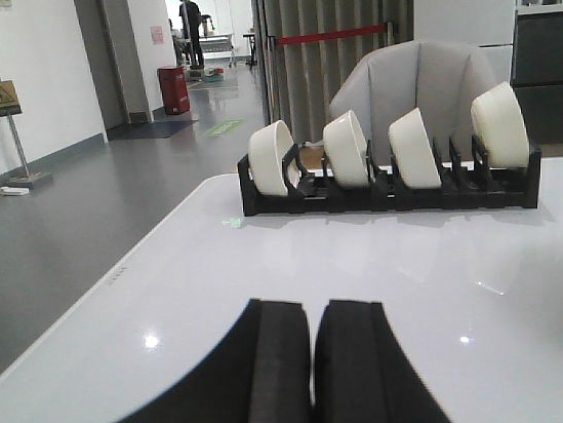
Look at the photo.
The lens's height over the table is 262 mm.
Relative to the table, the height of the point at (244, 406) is 206 mm.
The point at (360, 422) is 204 mm above the table.
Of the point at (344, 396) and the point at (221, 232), the point at (344, 396) is higher.
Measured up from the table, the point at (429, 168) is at 60 mm.
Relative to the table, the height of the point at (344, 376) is 203 mm.
